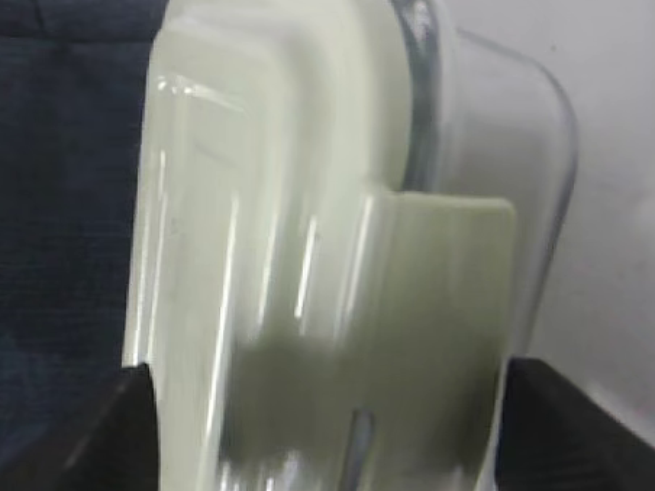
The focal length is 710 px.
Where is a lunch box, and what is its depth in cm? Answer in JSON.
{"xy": [287, 299], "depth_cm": 11.4}
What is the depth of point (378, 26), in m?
0.102
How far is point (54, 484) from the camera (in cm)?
8.0
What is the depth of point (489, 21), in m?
0.156
